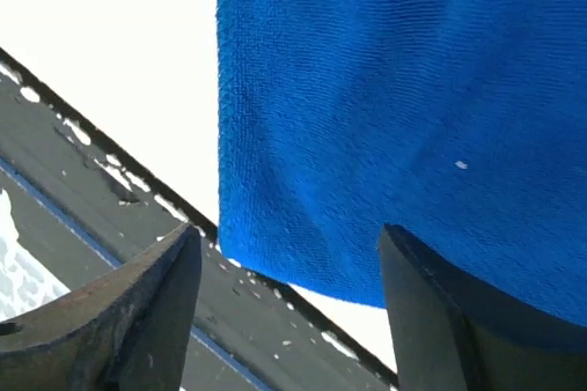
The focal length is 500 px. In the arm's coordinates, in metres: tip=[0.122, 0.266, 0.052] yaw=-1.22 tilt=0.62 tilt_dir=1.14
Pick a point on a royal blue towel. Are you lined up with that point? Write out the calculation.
Royal blue towel: at (508, 58)
Spot straight below the gripper: (333, 188)
Gap right in the image: about 0.049 m
Gap up in the image: about 0.051 m
Image right, in the arm's axes = (cos(yaw), sin(yaw)) = (cos(-1.22), sin(-1.22)) = (0.344, -0.939)
Image up, in the arm's axes = (-sin(yaw), cos(yaw)) = (0.939, 0.344)
Move = gap right * image right + gap up * image up = 0.049 * (0.344, -0.939) + 0.051 * (0.939, 0.344) = (0.065, -0.028) m
Goal = tip + move = (0.122, 0.266) + (0.065, -0.028) = (0.187, 0.238) m
Distance to move = sqrt(0.065^2 + (-0.028)^2) = 0.071 m
Lined up (within 0.02 m)? 0.071 >= 0.02, so no
